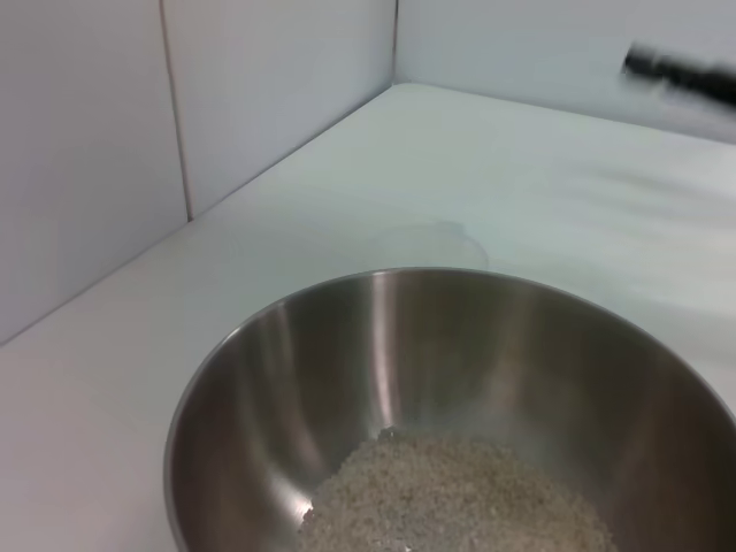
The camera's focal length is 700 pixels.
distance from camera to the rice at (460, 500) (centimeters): 35.0
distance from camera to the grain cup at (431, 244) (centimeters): 55.5
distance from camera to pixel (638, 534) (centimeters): 32.2
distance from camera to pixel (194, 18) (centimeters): 51.0
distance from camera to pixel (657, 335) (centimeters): 46.7
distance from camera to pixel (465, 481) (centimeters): 36.0
